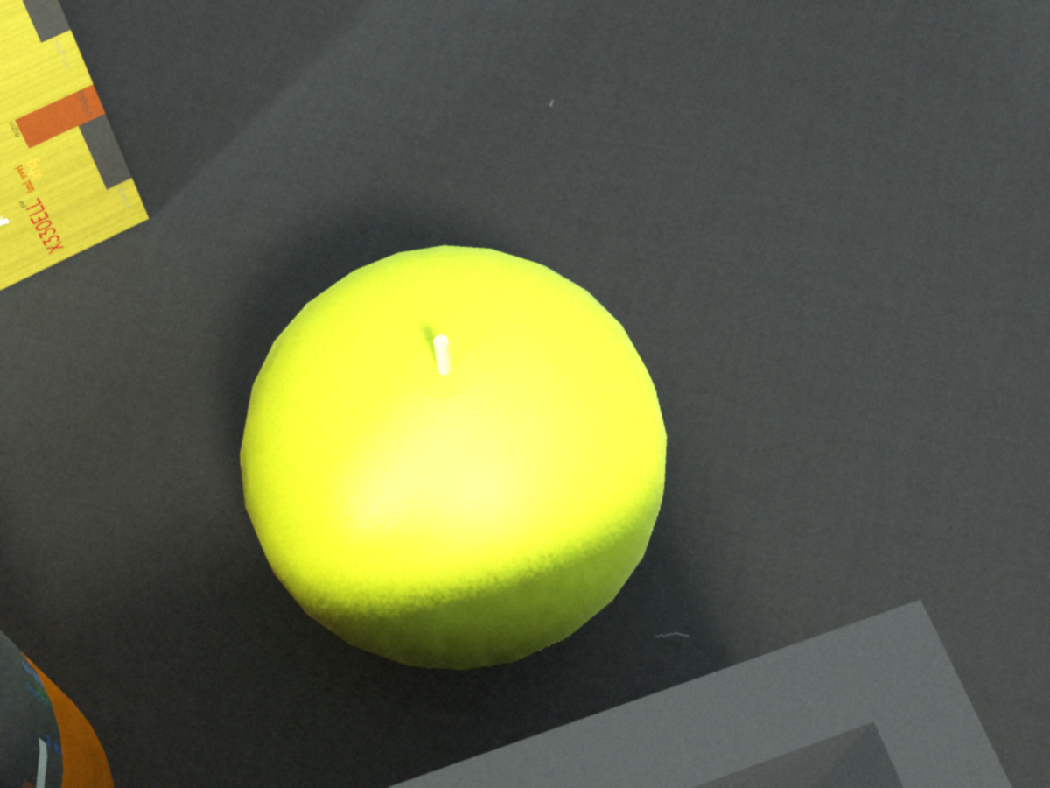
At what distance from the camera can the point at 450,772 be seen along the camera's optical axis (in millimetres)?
203

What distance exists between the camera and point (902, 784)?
0.663ft

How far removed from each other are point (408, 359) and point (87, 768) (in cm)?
10.4

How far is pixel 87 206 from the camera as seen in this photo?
0.366 m

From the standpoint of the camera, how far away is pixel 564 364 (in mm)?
282

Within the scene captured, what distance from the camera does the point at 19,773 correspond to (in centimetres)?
25.9

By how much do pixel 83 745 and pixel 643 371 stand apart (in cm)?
13.1

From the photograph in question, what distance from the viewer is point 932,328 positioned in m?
0.367

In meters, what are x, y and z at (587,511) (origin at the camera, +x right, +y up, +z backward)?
(0.011, -0.021, -0.280)

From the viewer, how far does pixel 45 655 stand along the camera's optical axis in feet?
1.097

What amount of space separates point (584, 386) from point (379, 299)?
41 mm

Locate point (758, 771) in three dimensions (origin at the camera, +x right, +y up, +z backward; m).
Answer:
(0.031, -0.050, -0.209)

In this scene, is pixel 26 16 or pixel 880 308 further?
pixel 880 308

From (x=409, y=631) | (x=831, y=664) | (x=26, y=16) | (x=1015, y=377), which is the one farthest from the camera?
(x=1015, y=377)

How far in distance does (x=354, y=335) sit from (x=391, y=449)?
2.4cm

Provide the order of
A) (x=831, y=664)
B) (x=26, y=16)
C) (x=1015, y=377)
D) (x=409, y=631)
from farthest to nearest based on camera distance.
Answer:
(x=1015, y=377) → (x=26, y=16) → (x=409, y=631) → (x=831, y=664)

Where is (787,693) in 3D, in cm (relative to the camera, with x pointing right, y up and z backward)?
(3.5, -4.0, -20.7)

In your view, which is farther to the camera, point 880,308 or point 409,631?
point 880,308

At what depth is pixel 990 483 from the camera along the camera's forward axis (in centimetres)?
35.0

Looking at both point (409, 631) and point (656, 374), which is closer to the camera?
point (409, 631)

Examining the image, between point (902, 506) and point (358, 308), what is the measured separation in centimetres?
13.6

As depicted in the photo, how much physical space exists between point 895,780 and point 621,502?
0.303 feet

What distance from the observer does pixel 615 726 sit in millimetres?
206
